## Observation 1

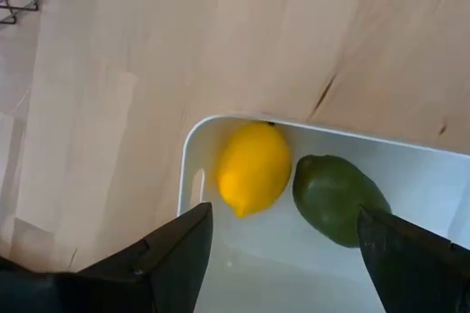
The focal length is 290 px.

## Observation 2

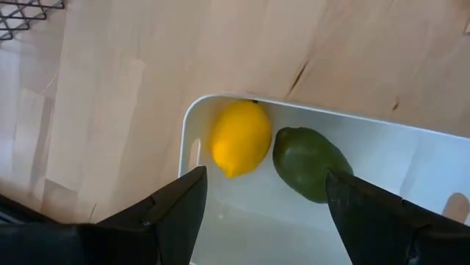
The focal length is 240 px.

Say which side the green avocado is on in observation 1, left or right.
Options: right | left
right

